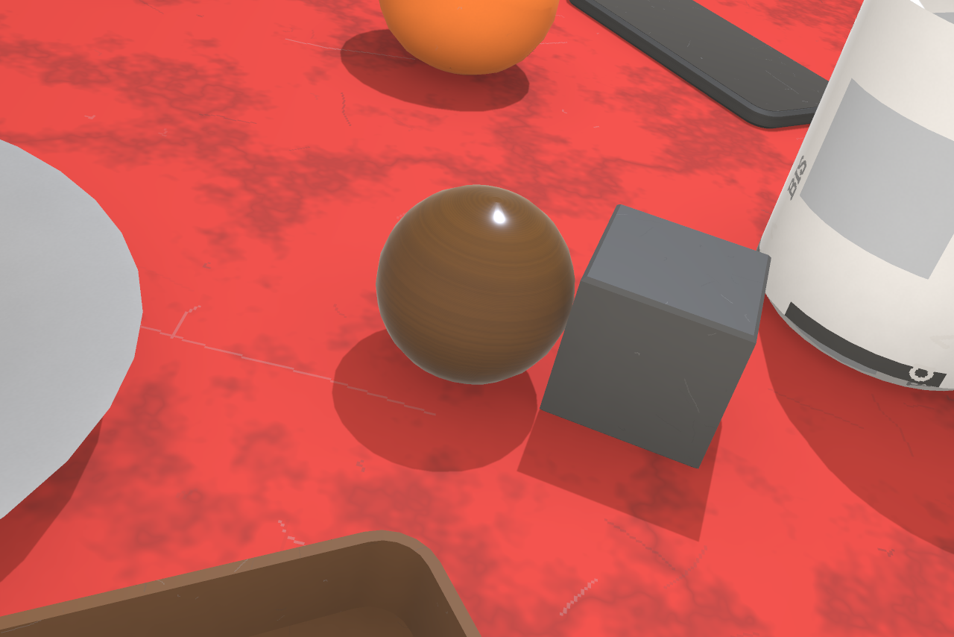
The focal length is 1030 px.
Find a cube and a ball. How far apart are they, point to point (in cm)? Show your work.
Cube: pixel (658, 335), depth: about 24.4 cm
Ball: pixel (475, 284), depth: about 23.7 cm
Offset in the image plane: about 4.5 cm
Depth offset = 24.4 - 23.7 = 0.7 cm
Distance = sqrt(offset in the image plane^2 + depth offset^2) = sqrt(4.5^2 + 0.7^2) = 4.6 cm
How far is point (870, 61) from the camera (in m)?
0.28
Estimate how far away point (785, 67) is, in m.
0.50
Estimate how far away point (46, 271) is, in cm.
25.1
